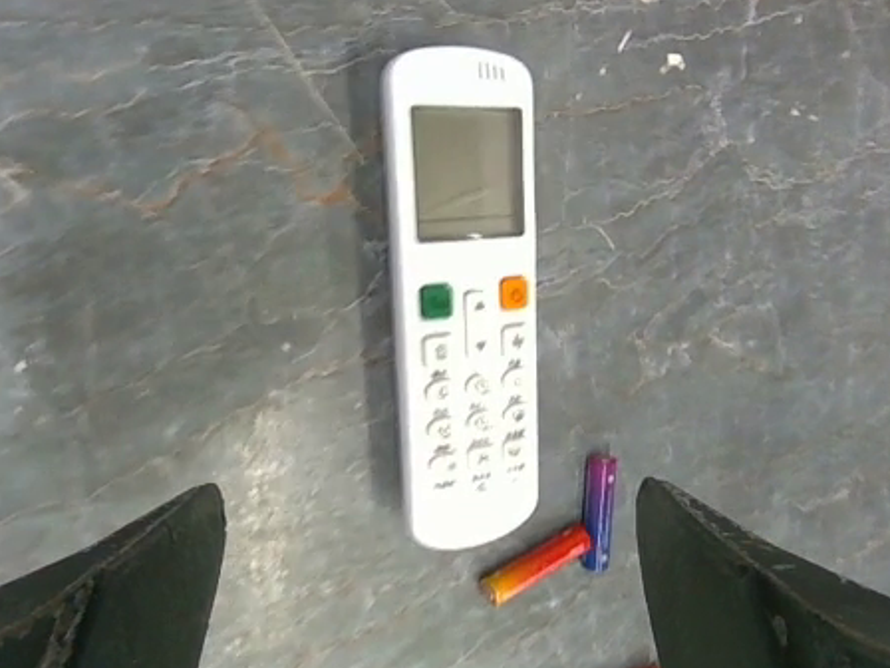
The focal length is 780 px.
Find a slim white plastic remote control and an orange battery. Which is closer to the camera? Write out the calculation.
Slim white plastic remote control: at (455, 104), depth ~ 21.2 cm
Orange battery: at (521, 573), depth ~ 27.3 cm
Depths: 21.2 < 27.3
Closer to the camera: slim white plastic remote control
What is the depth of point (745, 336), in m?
0.312
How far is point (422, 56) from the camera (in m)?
0.205
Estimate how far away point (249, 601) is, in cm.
23.7
